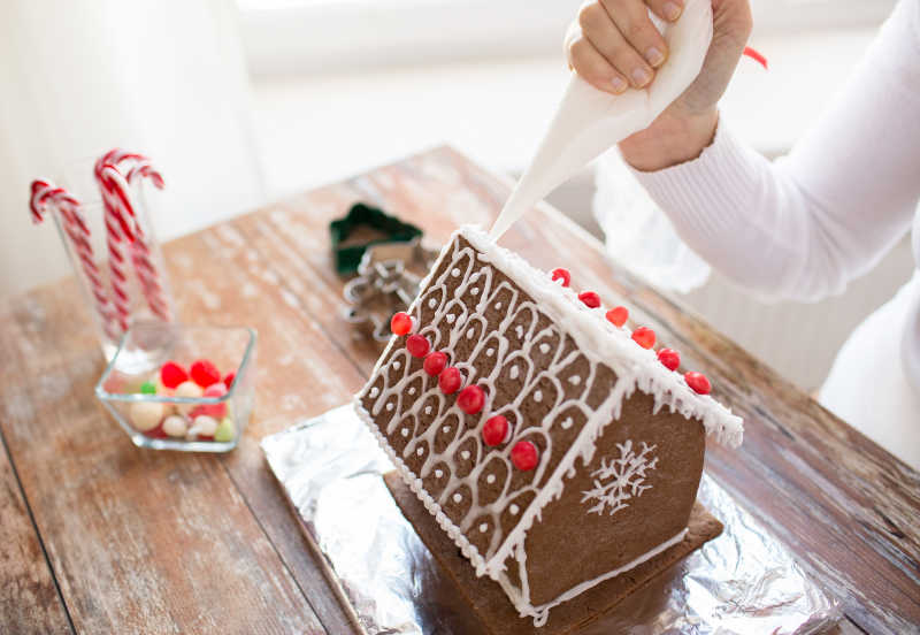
Determine the physical width of the gingerbread house at pixel <538, 425>. [inches] Roughly is fine. Answer in JSON.
Answer: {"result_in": 6}
Find the distance between the shirt sleeve cuff at pixel <707, 185> and the red and white striped candy cane at pixel <129, 234>. [inches] Roughly is fine. Answer in JSON.
Answer: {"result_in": 16}
The square glass dish at pixel <182, 388> width? [inches] Roughly is fine. Answer in JSON.
Answer: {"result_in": 4}
Find the depth of the gingerbread house at pixel <538, 425>. [inches] Roughly is fine. Answer in JSON.
Answer: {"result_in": 26}
How long is the red and white striped candy cane at pixel <129, 234> please? [inches] Roughly is fine. Answer in JSON.
Answer: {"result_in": 5}
